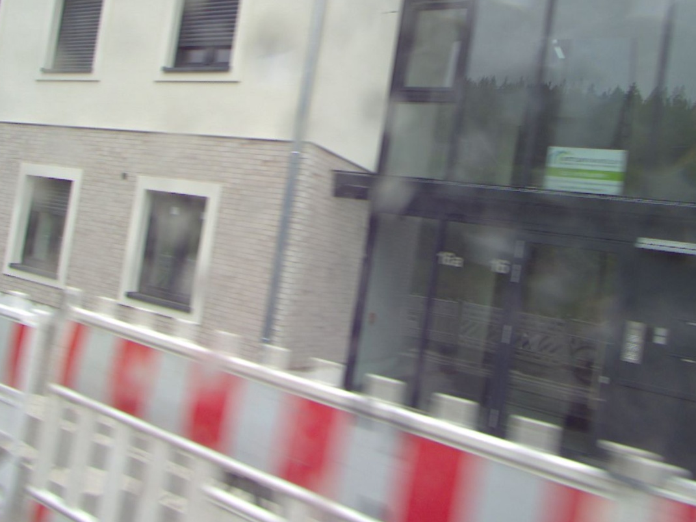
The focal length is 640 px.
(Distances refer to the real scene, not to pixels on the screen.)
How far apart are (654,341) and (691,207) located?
5.79ft

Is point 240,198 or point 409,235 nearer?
point 240,198

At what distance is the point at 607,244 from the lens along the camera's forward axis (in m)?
7.27

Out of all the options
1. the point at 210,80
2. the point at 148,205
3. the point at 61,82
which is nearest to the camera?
the point at 210,80

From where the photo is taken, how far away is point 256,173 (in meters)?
7.41

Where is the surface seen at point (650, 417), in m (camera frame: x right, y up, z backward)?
(3.16, -1.58, -6.96)

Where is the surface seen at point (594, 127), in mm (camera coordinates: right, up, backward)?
(4302, 2251, -11452)

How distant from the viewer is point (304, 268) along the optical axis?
7346 mm

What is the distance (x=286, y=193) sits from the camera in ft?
23.5

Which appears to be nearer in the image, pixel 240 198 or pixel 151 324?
pixel 240 198

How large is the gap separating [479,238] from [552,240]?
386cm

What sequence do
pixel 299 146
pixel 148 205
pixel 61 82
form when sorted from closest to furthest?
pixel 299 146, pixel 148 205, pixel 61 82

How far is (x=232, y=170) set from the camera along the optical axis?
7557mm

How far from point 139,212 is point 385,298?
3712 millimetres

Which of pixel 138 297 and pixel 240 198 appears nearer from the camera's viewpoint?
pixel 240 198

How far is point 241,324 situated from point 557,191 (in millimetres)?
3676

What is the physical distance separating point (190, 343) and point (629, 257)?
16.6ft

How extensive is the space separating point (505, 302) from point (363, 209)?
6.95 ft

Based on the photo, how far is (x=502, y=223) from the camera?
7804 millimetres

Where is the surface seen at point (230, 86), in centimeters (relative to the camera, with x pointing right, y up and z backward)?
(-144, 203, -768)

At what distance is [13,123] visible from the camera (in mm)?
9584

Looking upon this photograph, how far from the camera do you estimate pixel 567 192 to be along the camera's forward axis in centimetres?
752

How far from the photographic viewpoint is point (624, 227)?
7.20 metres
